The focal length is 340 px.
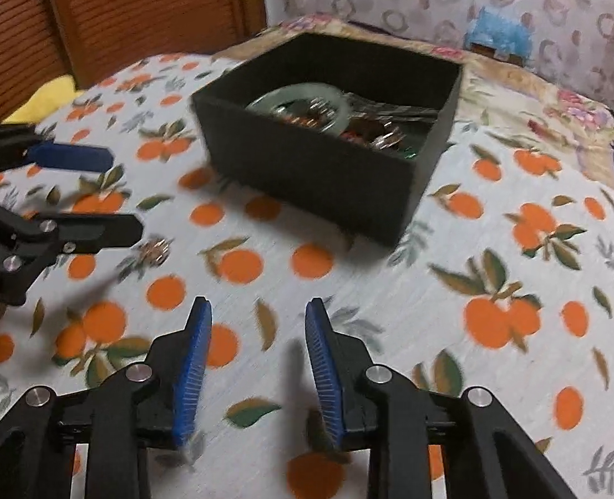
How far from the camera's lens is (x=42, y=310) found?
0.490 feet

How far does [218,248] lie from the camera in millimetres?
175

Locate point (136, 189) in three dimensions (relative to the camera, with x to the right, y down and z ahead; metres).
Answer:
(-0.114, -0.040, 0.207)

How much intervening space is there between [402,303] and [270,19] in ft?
7.877

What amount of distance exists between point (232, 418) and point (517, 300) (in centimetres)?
14.4

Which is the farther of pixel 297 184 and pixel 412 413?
pixel 297 184

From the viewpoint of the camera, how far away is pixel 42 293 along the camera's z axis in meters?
0.156

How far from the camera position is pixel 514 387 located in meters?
0.123

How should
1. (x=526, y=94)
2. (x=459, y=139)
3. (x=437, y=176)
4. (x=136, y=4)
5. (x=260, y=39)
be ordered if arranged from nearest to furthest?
(x=437, y=176) → (x=459, y=139) → (x=136, y=4) → (x=526, y=94) → (x=260, y=39)

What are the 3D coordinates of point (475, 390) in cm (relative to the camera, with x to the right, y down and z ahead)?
(4.5, 3.7, 7.6)

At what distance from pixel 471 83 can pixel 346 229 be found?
1048mm

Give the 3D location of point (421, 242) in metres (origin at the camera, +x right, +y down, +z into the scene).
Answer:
(0.060, -0.003, 0.174)

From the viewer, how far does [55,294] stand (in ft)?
0.513

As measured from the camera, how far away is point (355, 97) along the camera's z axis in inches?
9.66

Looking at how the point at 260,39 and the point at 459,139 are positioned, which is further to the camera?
the point at 260,39

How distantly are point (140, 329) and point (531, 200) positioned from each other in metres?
0.243

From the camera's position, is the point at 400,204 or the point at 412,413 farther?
the point at 400,204

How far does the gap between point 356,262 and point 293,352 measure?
5.5 cm

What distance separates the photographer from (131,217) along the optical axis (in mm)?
146

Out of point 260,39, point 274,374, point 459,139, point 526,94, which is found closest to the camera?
point 274,374

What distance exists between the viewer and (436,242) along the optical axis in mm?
174

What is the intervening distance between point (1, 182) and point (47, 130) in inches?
3.41

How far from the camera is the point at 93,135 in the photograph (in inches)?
10.22
